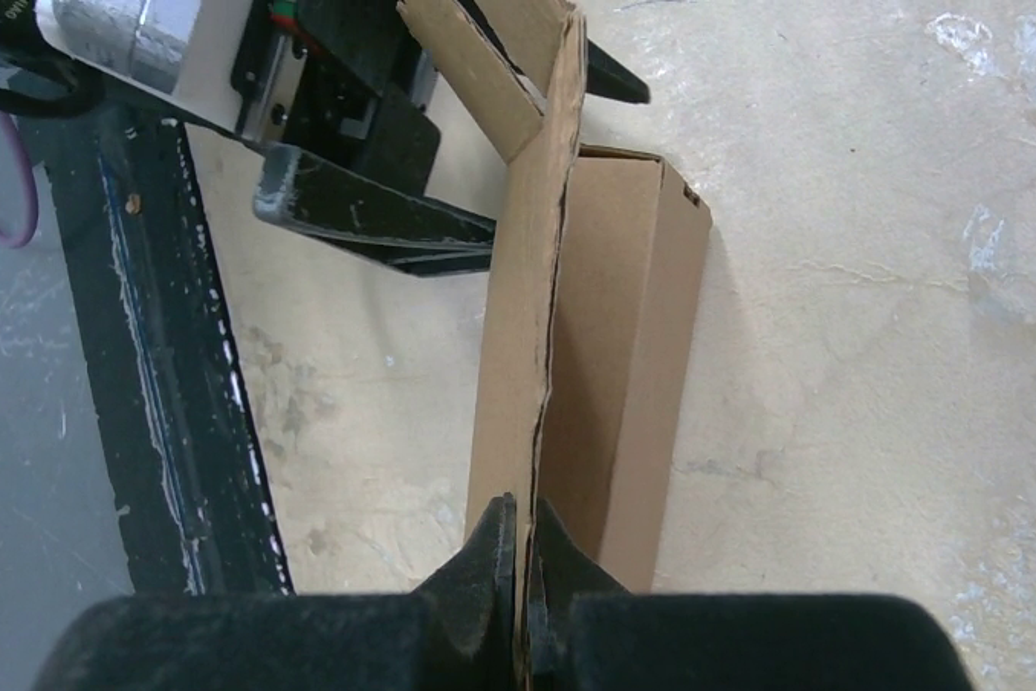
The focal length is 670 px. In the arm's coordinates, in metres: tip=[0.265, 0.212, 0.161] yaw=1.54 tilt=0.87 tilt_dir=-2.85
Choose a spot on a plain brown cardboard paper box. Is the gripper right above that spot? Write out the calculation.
Plain brown cardboard paper box: pixel (605, 220)
Where the gripper would land: (587, 462)
Offset right in the picture ~ 0.007 m
Offset up in the picture ~ 0.070 m
Picture right, in the arm's axes = (cos(yaw), sin(yaw)) = (cos(1.54), sin(1.54)) = (0.031, 1.000)
Picture up, in the arm's axes = (-sin(yaw), cos(yaw)) = (-1.000, 0.031)
Move = offset right * picture right + offset up * picture up = 0.007 * (0.031, 1.000) + 0.070 * (-1.000, 0.031) = (-0.070, 0.009) m
New position = tip + move = (0.265, 0.212) + (-0.070, 0.009) = (0.195, 0.221) m
Length of the move = sqrt((-0.070)**2 + 0.009**2) = 0.071 m
Lined up (within 0.02 m)? 0.071 >= 0.02, so no
